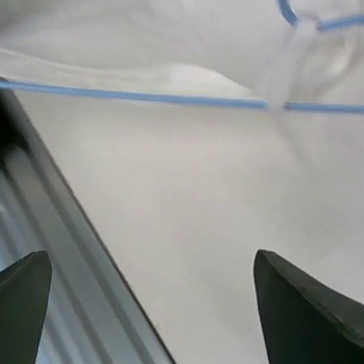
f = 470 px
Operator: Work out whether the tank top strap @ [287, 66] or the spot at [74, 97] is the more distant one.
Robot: the spot at [74, 97]
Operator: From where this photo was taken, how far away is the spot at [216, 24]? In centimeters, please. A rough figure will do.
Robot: 39 centimeters, roughly.
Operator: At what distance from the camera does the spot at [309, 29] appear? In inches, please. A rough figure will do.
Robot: About 14 inches.
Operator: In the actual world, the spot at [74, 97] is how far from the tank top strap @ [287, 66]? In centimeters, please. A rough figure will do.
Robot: Looks like 19 centimeters.
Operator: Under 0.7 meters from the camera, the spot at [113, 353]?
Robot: Yes.
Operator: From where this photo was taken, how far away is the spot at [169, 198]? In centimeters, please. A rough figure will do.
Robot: Roughly 36 centimeters.
